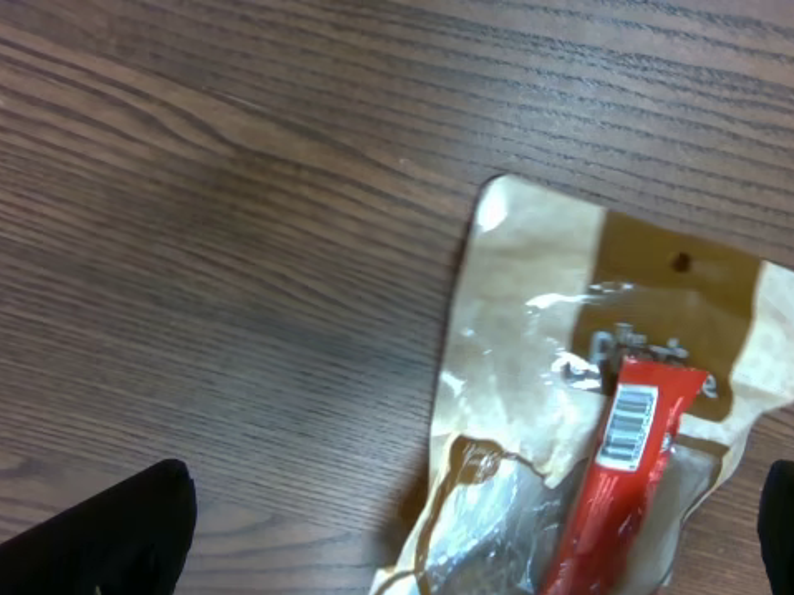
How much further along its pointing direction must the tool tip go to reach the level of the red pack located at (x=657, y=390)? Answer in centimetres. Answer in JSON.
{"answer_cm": 8.9}
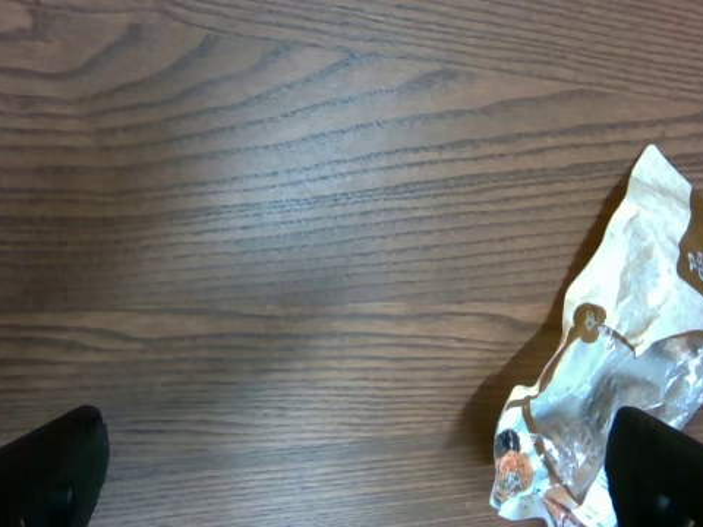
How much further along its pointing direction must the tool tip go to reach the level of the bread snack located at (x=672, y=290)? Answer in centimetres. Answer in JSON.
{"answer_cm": 16.0}
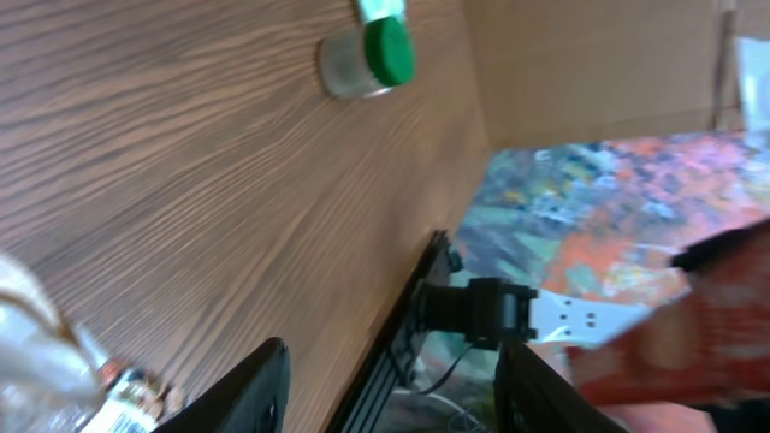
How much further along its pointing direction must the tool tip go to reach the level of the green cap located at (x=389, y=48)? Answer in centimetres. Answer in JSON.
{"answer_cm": 33.6}
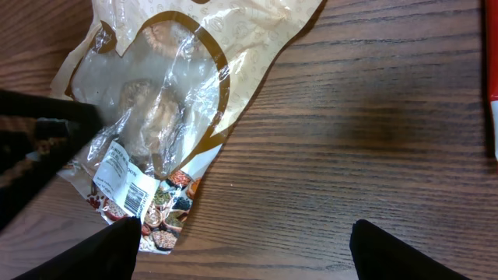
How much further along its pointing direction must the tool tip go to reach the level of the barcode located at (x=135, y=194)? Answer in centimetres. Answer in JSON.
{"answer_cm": 6.2}
